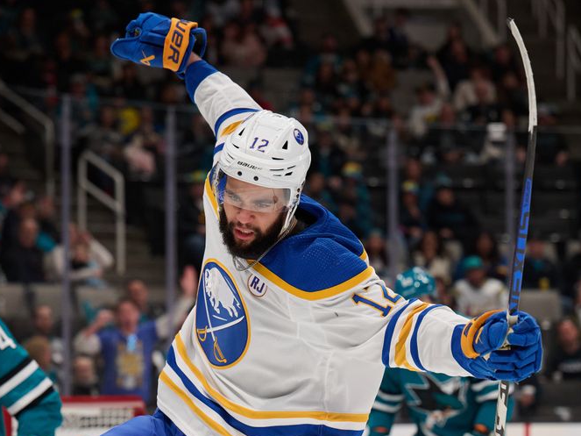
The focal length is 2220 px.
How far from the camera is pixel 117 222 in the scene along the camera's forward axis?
1284cm

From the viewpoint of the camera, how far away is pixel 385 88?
19228mm

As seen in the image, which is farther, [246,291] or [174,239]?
[174,239]

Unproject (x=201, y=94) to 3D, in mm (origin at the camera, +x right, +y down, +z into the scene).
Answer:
(-262, -366, 6581)

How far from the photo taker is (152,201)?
12921mm

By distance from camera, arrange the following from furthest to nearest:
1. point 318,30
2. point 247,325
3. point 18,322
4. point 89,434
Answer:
point 318,30 > point 18,322 > point 89,434 > point 247,325

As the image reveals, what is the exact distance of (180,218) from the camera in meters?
12.9

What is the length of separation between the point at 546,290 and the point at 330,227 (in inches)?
335

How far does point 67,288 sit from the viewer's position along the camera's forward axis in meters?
12.5

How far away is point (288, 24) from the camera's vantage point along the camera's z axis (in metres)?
20.8

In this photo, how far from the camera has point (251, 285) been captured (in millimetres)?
5382

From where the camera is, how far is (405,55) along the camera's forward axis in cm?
2024

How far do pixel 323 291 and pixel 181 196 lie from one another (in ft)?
25.6

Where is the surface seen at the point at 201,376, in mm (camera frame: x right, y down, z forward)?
(-220, 395, 5523)

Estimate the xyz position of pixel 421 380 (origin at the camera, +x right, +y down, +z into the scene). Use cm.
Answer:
(51, 63, 860)

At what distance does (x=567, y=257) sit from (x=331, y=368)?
8830 mm

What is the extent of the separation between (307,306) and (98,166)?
7.60m

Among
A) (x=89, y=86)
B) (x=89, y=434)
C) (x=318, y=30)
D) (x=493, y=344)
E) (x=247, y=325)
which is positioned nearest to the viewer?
(x=493, y=344)

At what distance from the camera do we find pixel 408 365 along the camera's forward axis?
5047mm

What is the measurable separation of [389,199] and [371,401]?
7.93m

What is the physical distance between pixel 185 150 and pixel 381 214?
129 centimetres

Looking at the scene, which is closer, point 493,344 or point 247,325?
point 493,344

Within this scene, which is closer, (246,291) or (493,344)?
(493,344)
